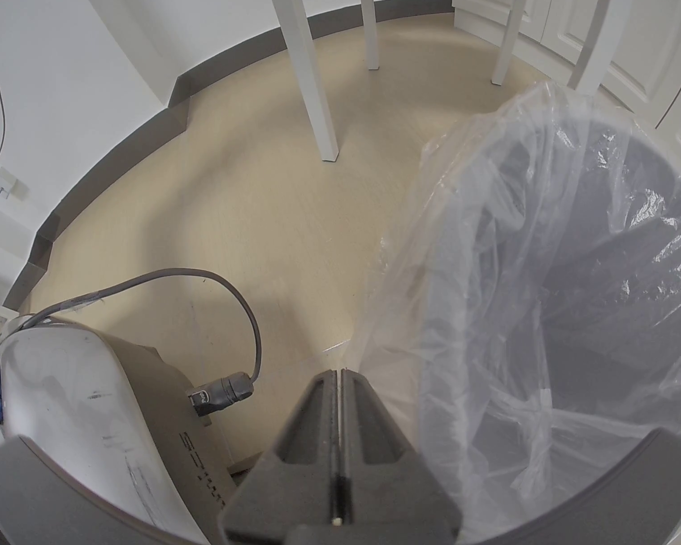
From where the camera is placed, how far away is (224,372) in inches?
11.72

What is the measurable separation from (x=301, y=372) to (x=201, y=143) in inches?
23.54

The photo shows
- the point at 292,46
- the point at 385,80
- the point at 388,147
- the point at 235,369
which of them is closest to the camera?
the point at 292,46

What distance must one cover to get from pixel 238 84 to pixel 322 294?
0.77 meters

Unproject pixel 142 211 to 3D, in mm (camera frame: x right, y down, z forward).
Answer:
(-496, -143, 456)

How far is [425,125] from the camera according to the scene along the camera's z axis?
382mm

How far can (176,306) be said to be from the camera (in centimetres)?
34.7

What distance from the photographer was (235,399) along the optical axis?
0.625ft

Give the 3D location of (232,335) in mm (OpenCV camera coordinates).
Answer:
(-154, 92, 313)

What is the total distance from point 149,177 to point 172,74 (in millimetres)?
411

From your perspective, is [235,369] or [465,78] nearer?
[235,369]

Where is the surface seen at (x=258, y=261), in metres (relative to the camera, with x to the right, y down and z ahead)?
(-0.125, -0.016, 0.345)

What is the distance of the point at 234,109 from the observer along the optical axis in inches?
20.68

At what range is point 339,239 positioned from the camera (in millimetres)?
333

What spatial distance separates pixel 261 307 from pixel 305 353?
0.298 feet

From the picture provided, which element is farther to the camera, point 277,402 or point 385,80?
point 385,80

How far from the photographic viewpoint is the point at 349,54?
53.5cm

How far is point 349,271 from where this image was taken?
1.034 feet

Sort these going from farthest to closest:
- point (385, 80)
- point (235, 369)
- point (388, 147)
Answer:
point (385, 80) > point (388, 147) > point (235, 369)

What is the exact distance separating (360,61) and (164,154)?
63.1 centimetres

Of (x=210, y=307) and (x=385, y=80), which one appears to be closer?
(x=210, y=307)

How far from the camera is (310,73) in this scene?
0.771 ft

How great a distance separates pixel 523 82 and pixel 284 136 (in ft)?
2.16
